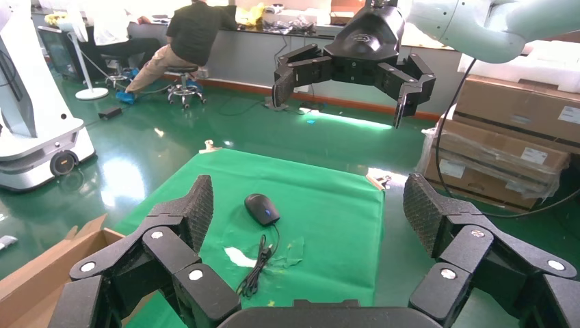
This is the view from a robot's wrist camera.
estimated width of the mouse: 0.06 meters
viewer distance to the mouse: 0.72 meters
